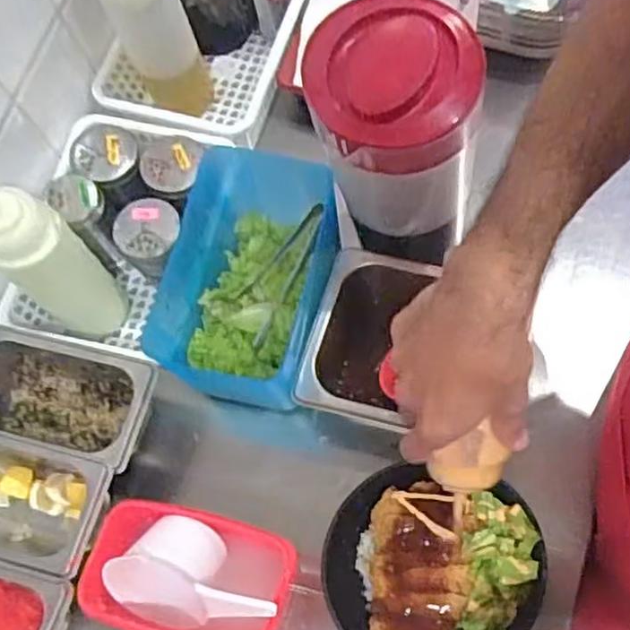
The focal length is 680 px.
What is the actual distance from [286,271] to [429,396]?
13.96 inches

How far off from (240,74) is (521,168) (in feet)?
1.887

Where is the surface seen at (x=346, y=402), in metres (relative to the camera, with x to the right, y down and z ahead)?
(0.030, 0.081, 0.613)

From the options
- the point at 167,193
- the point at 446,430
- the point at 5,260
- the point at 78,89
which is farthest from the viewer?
the point at 78,89

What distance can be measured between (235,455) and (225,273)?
0.186 meters

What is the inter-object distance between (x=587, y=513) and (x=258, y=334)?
1.198 feet

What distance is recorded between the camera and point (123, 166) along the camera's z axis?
775mm

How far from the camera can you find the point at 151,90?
879mm

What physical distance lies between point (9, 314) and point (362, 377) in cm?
33.6

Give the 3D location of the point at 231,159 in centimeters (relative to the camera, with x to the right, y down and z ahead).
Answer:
(-6.7, -13.4, 70.8)

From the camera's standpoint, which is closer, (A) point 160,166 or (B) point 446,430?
(B) point 446,430

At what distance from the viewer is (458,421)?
16.21 inches

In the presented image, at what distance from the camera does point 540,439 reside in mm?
634

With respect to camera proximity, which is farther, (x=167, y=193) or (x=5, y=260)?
(x=167, y=193)

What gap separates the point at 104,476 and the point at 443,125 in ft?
1.329

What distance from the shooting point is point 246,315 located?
705 millimetres

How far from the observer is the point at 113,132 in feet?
2.645

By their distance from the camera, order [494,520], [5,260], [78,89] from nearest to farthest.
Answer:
[494,520] < [5,260] < [78,89]

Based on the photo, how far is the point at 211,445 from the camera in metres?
0.700

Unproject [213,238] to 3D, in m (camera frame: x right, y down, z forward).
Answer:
(-0.089, -0.064, 0.725)

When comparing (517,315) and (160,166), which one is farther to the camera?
(160,166)

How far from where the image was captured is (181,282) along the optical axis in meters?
0.686

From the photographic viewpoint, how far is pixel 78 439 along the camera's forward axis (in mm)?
715
